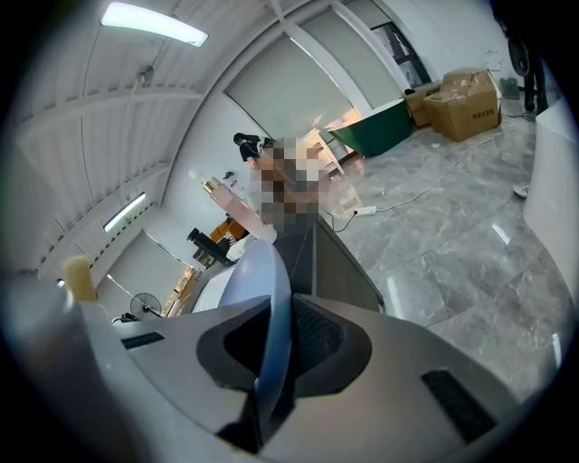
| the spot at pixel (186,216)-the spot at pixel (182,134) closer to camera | The spot at pixel (182,134). |
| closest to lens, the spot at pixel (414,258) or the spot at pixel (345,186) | The spot at pixel (414,258). |
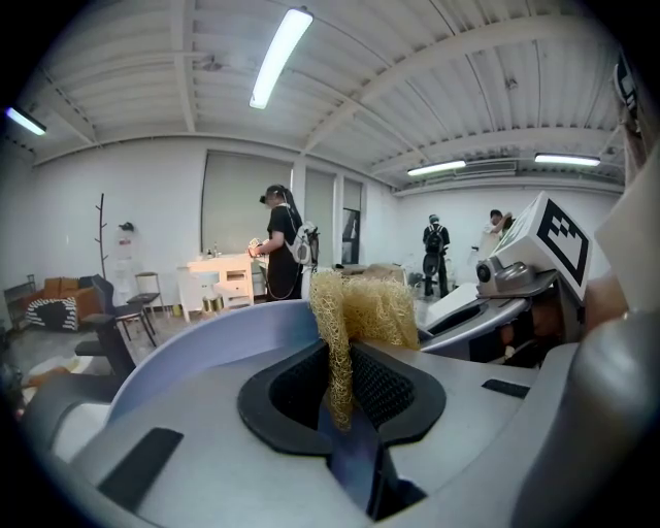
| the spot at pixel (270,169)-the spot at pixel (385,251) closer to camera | The spot at pixel (270,169). |
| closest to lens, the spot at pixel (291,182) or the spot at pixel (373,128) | The spot at pixel (373,128). |
